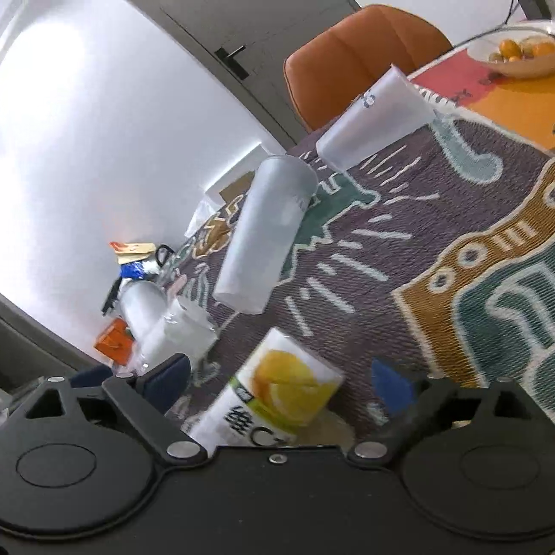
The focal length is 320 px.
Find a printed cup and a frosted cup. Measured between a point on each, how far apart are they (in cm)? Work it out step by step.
Printed cup: at (281, 397), depth: about 17.7 cm
Frosted cup: at (264, 235), depth: about 32.8 cm
Offset in the image plane: about 11.8 cm
Depth offset = 32.8 - 17.7 = 15.1 cm
Distance = sqrt(offset in the image plane^2 + depth offset^2) = sqrt(11.8^2 + 15.1^2) = 19.2 cm
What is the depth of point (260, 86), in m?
1.438
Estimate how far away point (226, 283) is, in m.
0.310
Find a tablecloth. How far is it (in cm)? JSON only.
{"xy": [419, 264], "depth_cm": 22.3}
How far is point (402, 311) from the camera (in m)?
0.211
